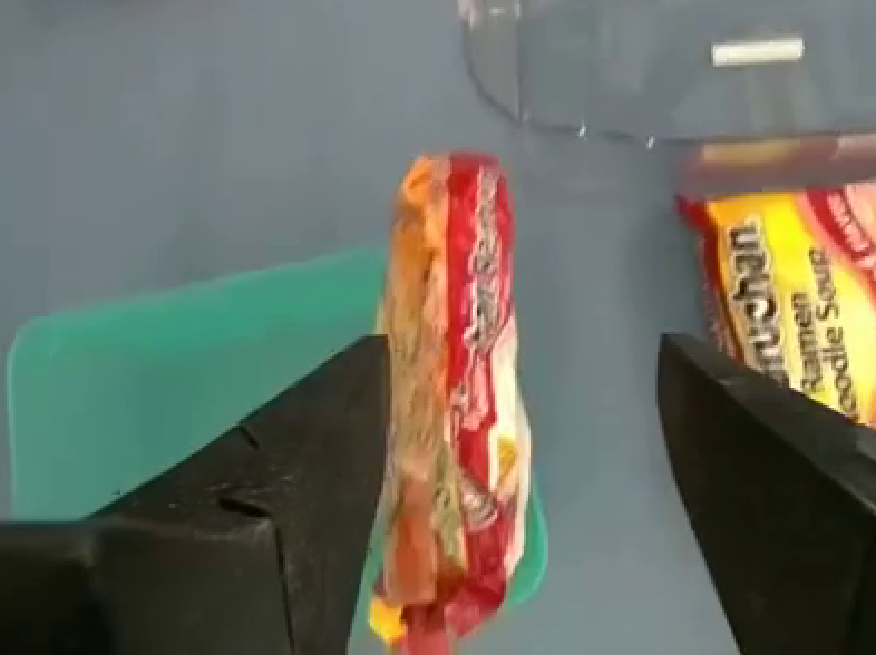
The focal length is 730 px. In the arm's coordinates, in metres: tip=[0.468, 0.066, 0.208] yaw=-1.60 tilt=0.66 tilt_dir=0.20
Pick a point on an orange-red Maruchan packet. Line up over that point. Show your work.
Orange-red Maruchan packet: pixel (857, 286)
Spot straight below the gripper: (582, 428)
Gap right in the picture ~ 0.103 m
Gap up in the picture ~ 0.048 m
Picture right, in the arm's axes = (cos(yaw), sin(yaw)) = (cos(-1.60), sin(-1.60)) = (-0.029, -1.000)
Picture up, in the arm's axes = (-sin(yaw), cos(yaw)) = (1.000, -0.029)
Move = gap right * picture right + gap up * picture up = 0.103 * (-0.029, -1.000) + 0.048 * (1.000, -0.029) = (0.045, -0.104) m
Target = tip + move = (0.468, 0.066) + (0.045, -0.104) = (0.513, -0.038) m
Distance to move = sqrt(0.045**2 + (-0.104)**2) = 0.113 m
Lined up already (within 0.02 m)? 0.113 >= 0.02, so no
